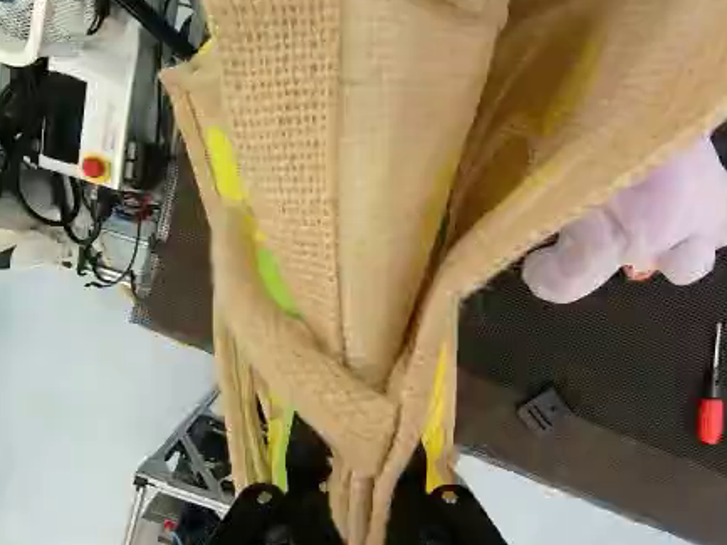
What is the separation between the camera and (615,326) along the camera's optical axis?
524mm

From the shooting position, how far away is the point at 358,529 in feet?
0.321

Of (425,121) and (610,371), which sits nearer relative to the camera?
(425,121)

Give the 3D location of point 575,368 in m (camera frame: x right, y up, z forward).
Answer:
(0.285, -0.130, 0.534)

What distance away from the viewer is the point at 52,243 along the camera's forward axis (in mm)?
691

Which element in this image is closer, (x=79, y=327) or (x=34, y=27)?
(x=34, y=27)

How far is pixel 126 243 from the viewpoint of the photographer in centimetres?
107.4

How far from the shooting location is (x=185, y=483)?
659 mm

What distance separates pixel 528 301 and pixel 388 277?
0.479m

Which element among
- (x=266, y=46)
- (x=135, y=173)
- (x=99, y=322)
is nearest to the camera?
(x=266, y=46)

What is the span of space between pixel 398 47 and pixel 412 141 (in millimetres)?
17

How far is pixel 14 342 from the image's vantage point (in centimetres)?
119.8

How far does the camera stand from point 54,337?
1.196 metres

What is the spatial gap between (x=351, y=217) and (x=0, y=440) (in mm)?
1757

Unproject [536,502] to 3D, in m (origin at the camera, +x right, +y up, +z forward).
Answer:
(0.576, -0.764, 1.252)

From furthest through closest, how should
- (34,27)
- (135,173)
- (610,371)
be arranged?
1. (135,173)
2. (610,371)
3. (34,27)

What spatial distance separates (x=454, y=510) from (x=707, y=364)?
605 mm

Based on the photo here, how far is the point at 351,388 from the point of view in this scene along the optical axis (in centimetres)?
9.2

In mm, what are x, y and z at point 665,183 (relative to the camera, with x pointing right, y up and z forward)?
(263, 76, 366)

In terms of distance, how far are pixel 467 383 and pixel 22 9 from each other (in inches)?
27.72

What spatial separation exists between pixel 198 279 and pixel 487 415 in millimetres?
435

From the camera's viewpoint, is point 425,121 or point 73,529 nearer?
point 425,121

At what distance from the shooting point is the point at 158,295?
0.524 metres
